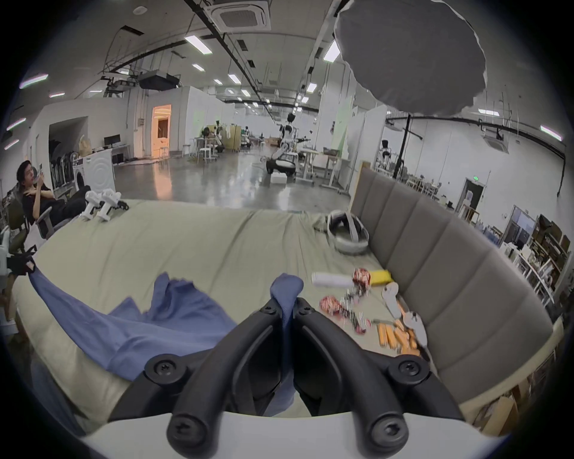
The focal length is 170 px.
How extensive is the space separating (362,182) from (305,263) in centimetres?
57.7

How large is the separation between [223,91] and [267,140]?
3.153 metres

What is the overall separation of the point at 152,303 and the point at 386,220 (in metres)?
0.886

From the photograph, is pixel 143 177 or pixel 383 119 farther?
pixel 143 177

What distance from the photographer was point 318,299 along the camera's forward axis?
0.493 m

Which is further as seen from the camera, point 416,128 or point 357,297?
point 416,128

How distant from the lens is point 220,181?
3168mm

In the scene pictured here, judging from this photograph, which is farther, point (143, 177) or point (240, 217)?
point (143, 177)

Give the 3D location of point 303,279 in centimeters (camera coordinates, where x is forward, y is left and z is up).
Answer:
(55.6, -5.7, -16.7)

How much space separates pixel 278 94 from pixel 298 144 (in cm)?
415.0

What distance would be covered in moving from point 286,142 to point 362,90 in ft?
14.356

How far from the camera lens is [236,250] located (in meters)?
0.639

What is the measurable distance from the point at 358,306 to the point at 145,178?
15.886 feet

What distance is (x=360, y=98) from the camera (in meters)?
4.749

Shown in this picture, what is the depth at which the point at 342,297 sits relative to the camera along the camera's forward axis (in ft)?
1.657

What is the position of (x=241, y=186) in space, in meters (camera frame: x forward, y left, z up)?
(3.006, 0.832, 0.806)

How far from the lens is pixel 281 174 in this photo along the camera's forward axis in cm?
337.8

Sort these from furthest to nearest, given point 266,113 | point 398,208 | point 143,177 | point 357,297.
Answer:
point 266,113
point 143,177
point 398,208
point 357,297

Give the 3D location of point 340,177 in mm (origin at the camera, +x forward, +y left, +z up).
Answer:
(3861, -1305, 1257)

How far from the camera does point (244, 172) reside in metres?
3.994

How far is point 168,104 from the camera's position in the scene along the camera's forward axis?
14.693 ft

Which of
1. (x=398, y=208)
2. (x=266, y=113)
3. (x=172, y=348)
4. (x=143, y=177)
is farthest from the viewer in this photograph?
(x=266, y=113)

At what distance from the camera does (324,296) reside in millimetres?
502
